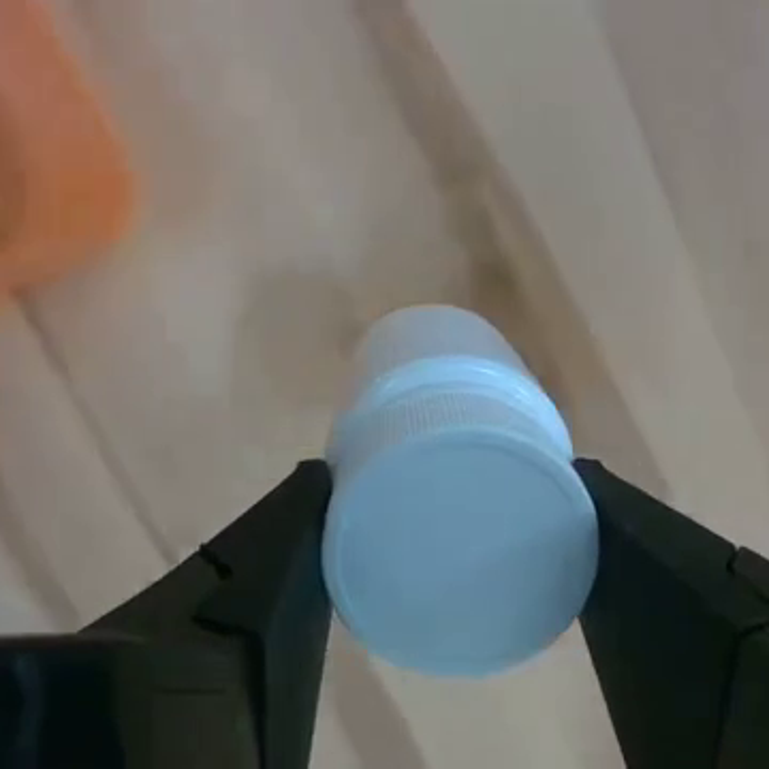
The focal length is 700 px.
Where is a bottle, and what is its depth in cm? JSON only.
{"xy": [456, 513], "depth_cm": 8.7}
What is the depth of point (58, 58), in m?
0.183
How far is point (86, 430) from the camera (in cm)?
20.5
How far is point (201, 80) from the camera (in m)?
0.183
